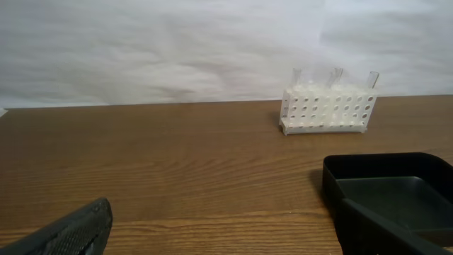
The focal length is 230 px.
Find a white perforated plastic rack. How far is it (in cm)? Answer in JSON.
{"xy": [324, 109], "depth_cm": 45.1}
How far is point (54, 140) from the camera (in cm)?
47.0
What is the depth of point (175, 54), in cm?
57.0
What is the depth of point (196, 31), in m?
0.545
